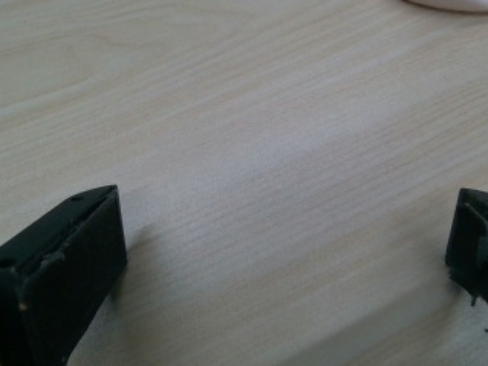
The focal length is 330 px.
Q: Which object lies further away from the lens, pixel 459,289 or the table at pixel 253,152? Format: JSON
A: {"value": "table at pixel 253,152"}
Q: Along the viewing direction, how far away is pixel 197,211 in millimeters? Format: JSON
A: {"value_mm": 103}
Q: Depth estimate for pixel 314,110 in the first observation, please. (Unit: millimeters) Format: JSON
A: {"value_mm": 118}
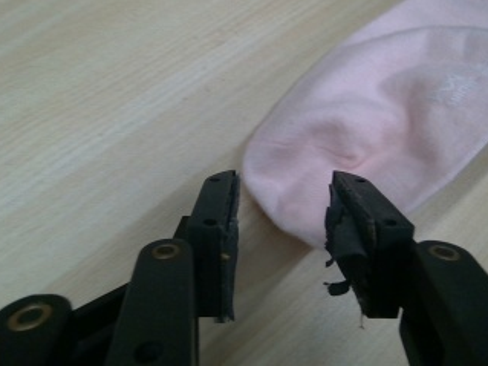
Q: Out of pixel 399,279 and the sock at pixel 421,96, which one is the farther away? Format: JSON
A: {"value": "sock at pixel 421,96"}
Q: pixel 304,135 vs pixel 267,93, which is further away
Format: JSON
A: {"value": "pixel 267,93"}
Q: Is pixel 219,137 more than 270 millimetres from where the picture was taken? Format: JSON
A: {"value": false}
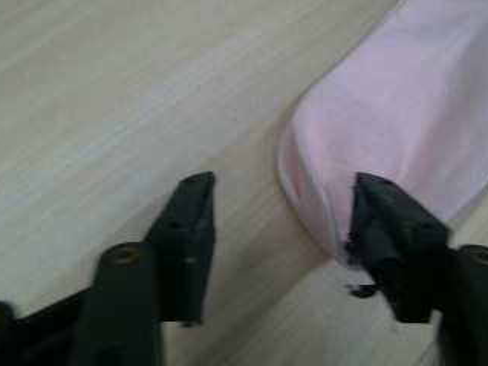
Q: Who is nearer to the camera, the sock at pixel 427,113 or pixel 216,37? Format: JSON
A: {"value": "sock at pixel 427,113"}
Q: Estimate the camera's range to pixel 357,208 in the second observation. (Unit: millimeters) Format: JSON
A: {"value_mm": 81}
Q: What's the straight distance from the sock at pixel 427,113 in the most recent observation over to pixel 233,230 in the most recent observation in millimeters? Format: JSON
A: {"value_mm": 88}
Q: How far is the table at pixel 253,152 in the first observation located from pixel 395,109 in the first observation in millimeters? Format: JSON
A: {"value_mm": 54}
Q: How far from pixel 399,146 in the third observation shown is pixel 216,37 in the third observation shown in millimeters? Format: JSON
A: {"value_mm": 90}
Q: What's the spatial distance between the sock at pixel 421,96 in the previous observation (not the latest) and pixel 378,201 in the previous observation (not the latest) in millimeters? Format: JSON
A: {"value_mm": 71}
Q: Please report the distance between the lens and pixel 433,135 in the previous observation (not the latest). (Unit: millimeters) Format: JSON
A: {"value_mm": 122}
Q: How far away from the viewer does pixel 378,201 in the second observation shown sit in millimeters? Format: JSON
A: {"value_mm": 81}
